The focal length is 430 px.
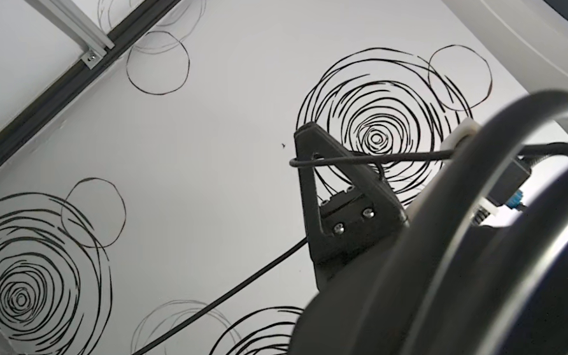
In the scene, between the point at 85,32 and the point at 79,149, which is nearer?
the point at 85,32

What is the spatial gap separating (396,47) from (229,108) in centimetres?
32.8

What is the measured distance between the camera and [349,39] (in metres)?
0.800

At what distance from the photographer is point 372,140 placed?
775 millimetres

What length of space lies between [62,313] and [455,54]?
32.86 inches

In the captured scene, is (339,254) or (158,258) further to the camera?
(158,258)

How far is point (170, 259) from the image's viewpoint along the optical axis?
2.501ft

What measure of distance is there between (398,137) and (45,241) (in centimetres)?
66.1

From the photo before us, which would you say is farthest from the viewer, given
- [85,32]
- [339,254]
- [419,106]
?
[419,106]

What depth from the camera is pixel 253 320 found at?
0.743 m

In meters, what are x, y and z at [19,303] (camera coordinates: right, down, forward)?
(-0.468, 0.209, 0.763)

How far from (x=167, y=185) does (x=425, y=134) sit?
47.7 cm

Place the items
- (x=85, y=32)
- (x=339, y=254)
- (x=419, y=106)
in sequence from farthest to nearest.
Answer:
(x=419, y=106) → (x=85, y=32) → (x=339, y=254)

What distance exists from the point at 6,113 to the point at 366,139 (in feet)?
2.070

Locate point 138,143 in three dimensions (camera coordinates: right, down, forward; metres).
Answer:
(-0.266, -0.058, 0.791)

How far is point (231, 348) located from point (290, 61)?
1.619 feet

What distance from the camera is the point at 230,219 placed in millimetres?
767

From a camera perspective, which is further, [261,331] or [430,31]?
[430,31]

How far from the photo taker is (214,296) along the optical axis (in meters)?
0.751

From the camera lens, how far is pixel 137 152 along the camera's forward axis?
2.588ft

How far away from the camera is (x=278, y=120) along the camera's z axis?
2.579 feet

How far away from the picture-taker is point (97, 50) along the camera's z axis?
766mm

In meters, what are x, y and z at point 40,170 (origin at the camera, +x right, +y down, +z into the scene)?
(-0.445, -0.011, 0.792)
